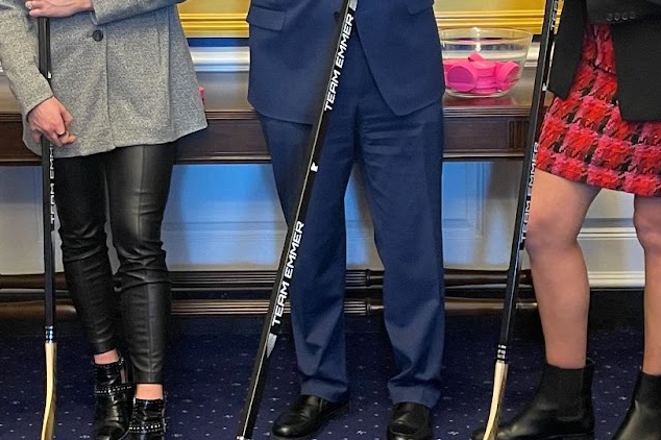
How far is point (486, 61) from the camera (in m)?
3.670
